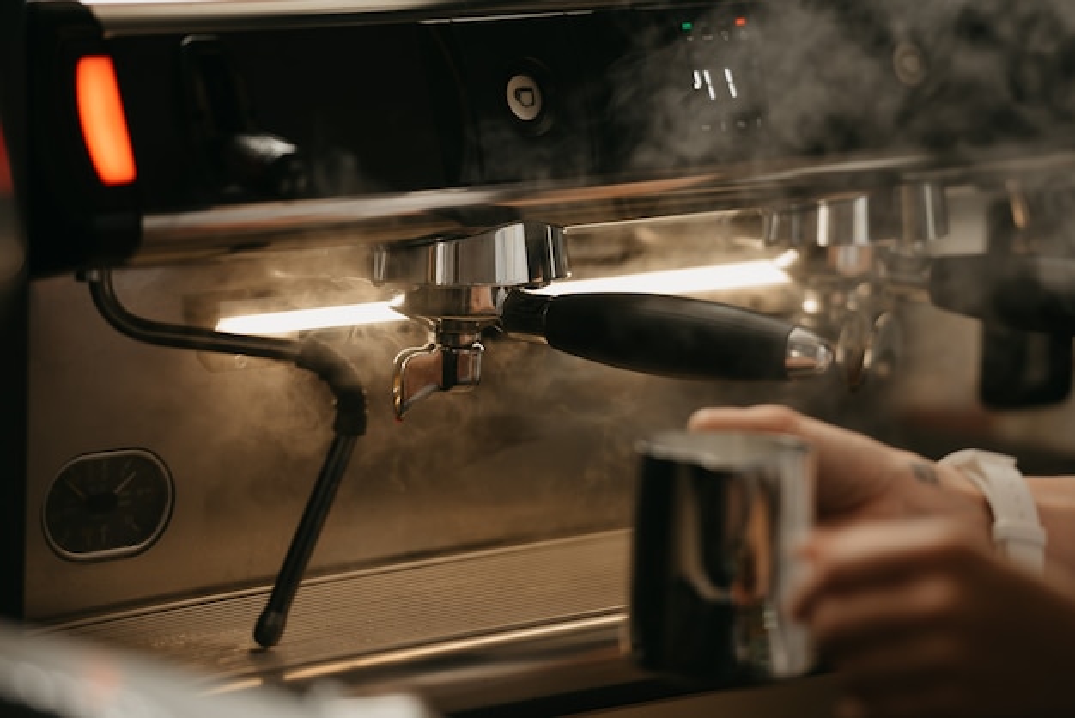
What's the depth to the black portafilter handle at (x=668, y=335) (cm)? Round it. Answer: 86
The spot at pixel (x=519, y=167) vs the spot at pixel (x=806, y=232): is the first one nearer the camera? Reply YES or NO. Answer: YES.
Given 130 centimeters, is the spot at pixel (x=224, y=12) nearer the camera than that? Reply YES or NO. Answer: YES.
Using depth, how far is the spot at pixel (x=806, y=232) from the black portafilter handle at (x=668, y=335) (cm)? Round it. Answer: 14
How far off is the spot at pixel (x=423, y=124) from whoever took this picture (cm)? Round it. Answer: 81
